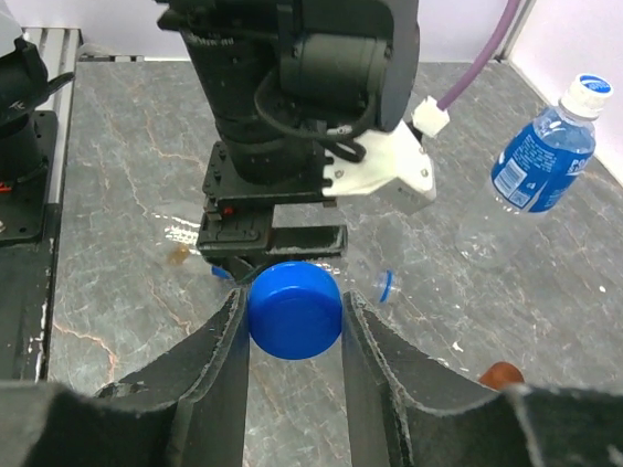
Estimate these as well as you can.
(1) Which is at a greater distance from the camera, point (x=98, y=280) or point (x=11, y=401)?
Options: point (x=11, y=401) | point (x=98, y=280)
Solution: point (x=98, y=280)
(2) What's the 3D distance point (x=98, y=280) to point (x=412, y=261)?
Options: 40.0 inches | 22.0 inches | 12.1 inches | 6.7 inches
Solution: 12.1 inches
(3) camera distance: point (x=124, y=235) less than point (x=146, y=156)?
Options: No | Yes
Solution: Yes
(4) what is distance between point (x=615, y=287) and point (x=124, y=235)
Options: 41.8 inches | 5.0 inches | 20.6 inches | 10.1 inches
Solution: 20.6 inches
